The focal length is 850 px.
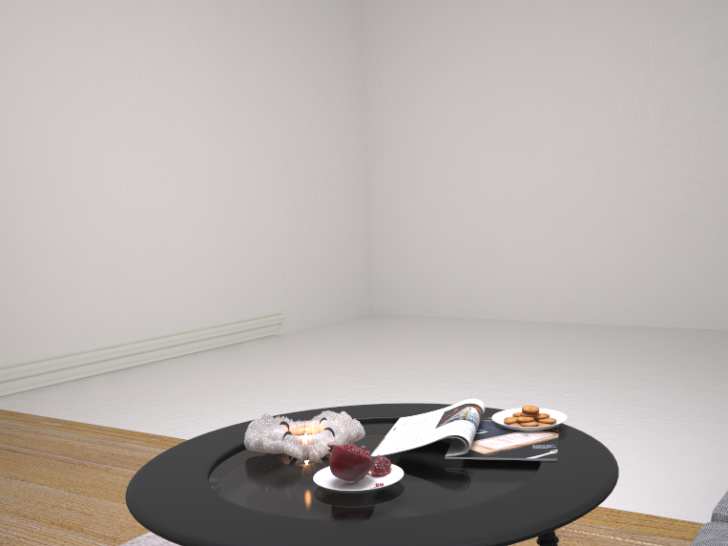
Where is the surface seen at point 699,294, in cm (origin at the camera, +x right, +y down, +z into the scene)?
(239, 15, 587)

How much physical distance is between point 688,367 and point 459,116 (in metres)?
3.07

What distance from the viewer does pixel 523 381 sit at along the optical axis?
4.45 metres

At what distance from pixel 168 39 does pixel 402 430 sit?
4318 millimetres

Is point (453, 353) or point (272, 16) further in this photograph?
point (272, 16)

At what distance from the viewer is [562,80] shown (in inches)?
249

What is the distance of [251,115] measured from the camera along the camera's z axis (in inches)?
243

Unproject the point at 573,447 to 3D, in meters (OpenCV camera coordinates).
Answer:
(0.43, 0.35, 1.70)

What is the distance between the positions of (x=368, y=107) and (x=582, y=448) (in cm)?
595

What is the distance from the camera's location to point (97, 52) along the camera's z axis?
509 cm

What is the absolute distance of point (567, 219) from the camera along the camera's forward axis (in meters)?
6.39

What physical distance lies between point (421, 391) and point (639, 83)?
3094 mm

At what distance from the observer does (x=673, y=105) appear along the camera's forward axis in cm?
586

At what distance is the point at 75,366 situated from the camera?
197 inches

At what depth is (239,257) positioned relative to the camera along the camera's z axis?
241 inches

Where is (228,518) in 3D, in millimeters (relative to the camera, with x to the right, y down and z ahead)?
(-220, 400, 1415)

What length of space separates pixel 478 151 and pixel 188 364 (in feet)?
9.49

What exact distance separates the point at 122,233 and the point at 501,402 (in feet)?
8.58

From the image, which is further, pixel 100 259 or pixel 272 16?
pixel 272 16

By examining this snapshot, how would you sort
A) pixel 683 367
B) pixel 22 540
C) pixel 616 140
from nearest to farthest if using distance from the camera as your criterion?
pixel 22 540
pixel 683 367
pixel 616 140

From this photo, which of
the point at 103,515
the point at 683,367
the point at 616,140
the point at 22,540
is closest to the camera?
the point at 22,540

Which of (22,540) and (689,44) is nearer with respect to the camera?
(22,540)

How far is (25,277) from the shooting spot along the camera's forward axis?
15.6 ft
